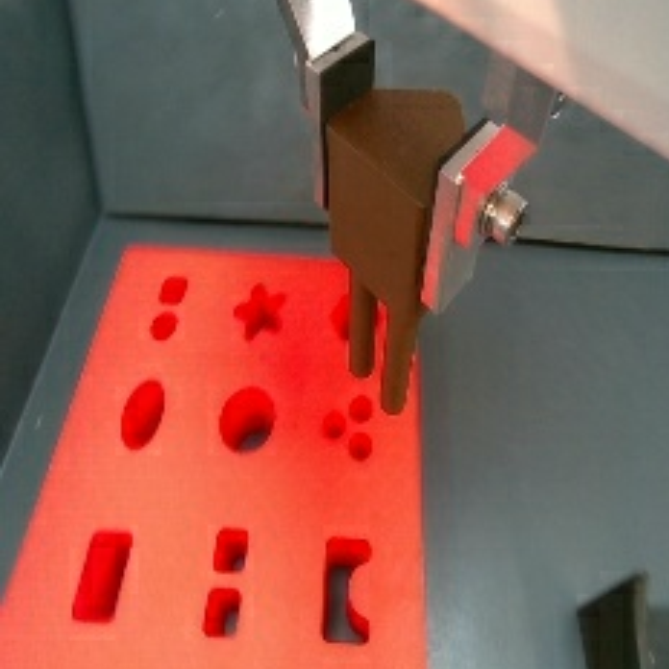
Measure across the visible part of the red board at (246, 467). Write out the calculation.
Real size ≈ 22.8 cm
Opposite edges: (50, 467), (419, 467)
Size in pixels = 419 - 50 = 369 px
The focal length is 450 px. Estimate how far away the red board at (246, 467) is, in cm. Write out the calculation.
Distance = focal length · real size / size in pixels = 450 · 22.8 / 369 = 27.8 cm
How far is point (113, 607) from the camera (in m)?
0.270
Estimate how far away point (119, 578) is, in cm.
27.5
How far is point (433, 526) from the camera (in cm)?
31.6
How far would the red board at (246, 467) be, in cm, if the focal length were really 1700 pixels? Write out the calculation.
Distance = focal length · real size / size in pixels = 1700 · 22.8 / 369 = 105.0 cm
